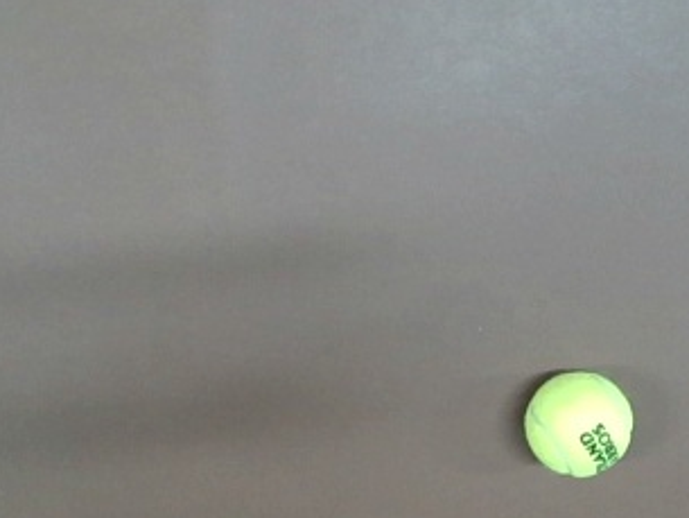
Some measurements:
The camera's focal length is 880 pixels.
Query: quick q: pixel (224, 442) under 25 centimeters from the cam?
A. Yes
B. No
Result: B. No
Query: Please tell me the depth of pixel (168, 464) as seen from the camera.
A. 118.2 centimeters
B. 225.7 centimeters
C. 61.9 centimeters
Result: C. 61.9 centimeters
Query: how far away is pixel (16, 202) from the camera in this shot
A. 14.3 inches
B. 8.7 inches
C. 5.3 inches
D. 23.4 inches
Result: D. 23.4 inches
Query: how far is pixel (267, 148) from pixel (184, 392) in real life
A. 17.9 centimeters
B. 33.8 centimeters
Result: A. 17.9 centimeters
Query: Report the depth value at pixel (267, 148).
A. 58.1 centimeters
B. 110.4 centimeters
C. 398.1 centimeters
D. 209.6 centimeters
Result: A. 58.1 centimeters
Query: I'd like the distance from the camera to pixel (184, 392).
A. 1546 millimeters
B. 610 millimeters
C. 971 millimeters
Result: B. 610 millimeters
